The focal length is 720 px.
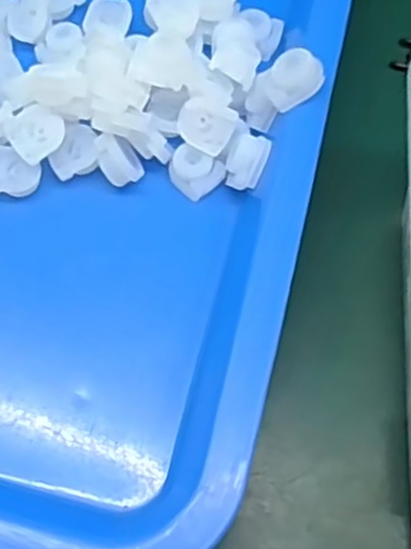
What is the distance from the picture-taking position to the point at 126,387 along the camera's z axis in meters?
0.224

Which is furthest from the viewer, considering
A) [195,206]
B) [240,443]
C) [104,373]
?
[195,206]

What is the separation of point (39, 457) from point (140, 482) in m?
0.031

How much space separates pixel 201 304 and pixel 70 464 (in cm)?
6.6

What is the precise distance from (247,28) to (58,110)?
0.259 ft

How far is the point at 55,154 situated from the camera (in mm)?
248

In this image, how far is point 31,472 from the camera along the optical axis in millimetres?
209

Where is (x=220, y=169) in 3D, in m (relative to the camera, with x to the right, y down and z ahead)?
(0.005, -0.036, 0.252)

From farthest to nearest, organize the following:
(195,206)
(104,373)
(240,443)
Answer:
(195,206) → (104,373) → (240,443)

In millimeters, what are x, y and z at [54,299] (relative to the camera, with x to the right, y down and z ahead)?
(-51, 9, 239)

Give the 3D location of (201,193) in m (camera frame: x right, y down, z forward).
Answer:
(-0.002, -0.028, 0.252)

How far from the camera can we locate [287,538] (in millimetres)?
209

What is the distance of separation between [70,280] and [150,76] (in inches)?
2.91

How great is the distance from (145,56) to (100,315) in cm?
8.8

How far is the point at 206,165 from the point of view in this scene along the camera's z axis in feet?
0.822

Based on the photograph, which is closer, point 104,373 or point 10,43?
point 104,373

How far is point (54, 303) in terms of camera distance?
0.238 meters

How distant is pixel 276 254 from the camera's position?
0.218m

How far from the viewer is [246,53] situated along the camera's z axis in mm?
259

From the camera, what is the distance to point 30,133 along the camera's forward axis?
244 millimetres

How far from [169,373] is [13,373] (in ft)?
0.163

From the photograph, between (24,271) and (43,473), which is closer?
(43,473)
